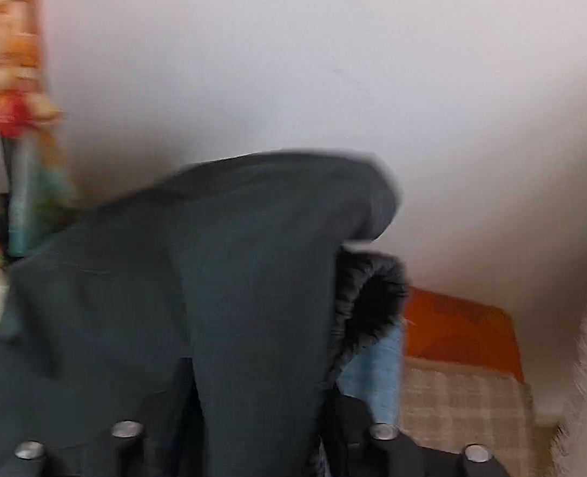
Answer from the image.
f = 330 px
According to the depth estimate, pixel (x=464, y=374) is 26.3cm from the camera.
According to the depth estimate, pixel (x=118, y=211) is 21.5cm from the camera.
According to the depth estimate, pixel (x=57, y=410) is 11.7cm from the camera.
